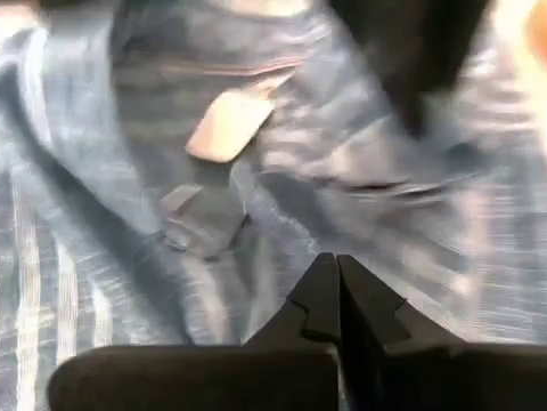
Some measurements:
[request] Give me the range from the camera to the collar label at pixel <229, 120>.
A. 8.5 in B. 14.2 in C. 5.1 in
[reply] A. 8.5 in
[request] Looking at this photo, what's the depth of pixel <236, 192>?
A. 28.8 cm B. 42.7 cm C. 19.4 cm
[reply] C. 19.4 cm
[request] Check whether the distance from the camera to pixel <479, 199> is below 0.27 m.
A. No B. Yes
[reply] B. Yes
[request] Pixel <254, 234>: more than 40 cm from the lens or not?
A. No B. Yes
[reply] A. No
